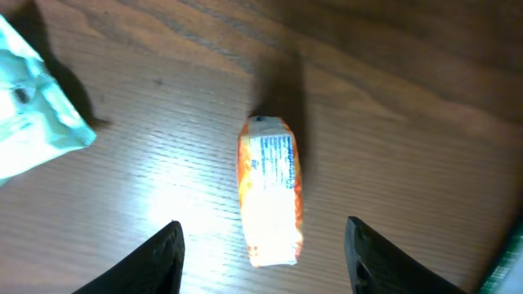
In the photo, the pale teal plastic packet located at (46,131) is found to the left of the gripper.
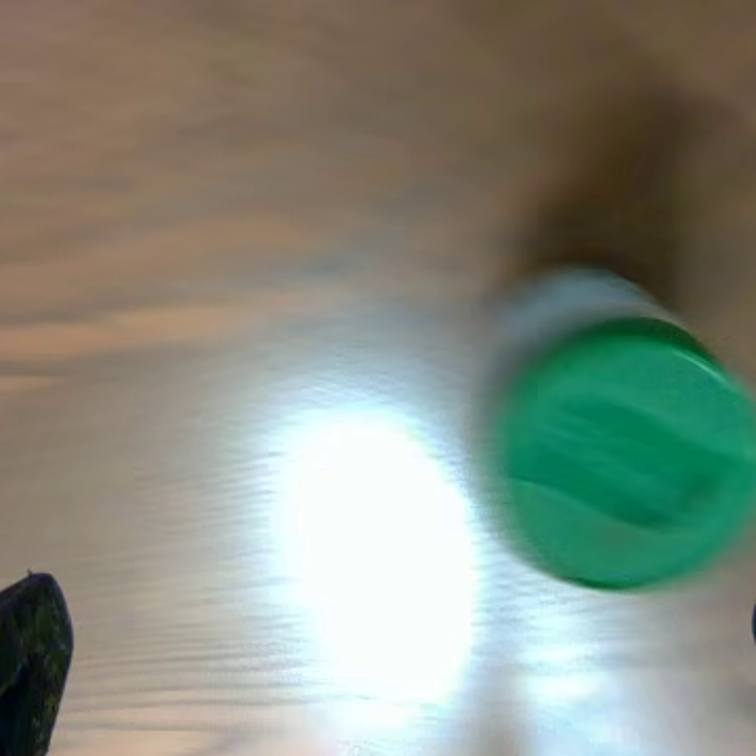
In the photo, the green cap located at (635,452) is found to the right of the gripper.
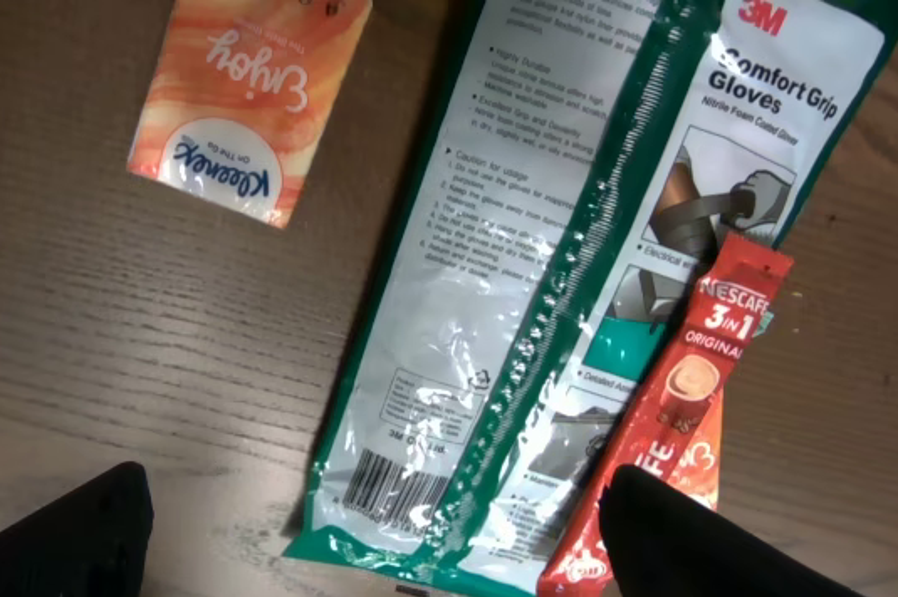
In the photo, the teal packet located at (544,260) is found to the right of the gripper.
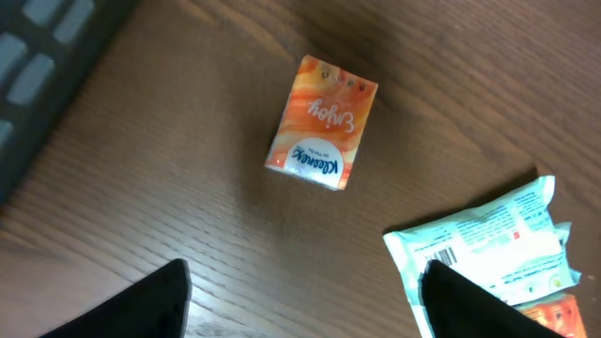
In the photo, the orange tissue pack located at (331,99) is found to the right of the gripper.
